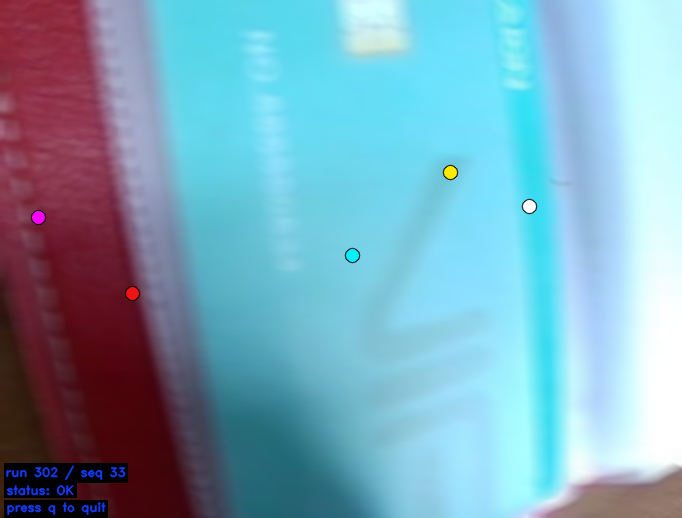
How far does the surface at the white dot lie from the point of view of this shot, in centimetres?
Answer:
10.1cm
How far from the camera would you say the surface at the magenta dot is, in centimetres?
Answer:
7.1cm
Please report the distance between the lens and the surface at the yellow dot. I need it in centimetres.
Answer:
9.3cm
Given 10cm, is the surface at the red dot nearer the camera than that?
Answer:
yes
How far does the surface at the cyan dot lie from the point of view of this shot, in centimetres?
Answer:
8.8cm
